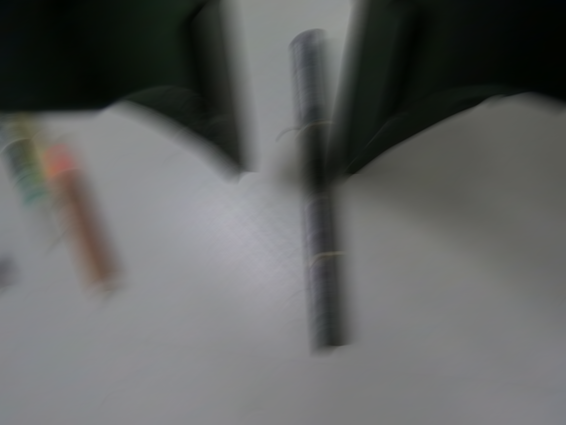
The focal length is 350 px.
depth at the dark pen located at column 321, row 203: 6 inches.
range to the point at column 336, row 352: 6 inches.
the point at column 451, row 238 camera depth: 5 inches.
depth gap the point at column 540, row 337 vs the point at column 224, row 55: 1 inch.
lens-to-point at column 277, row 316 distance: 6 inches.
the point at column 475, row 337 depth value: 5 inches.
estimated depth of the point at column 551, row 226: 5 inches.
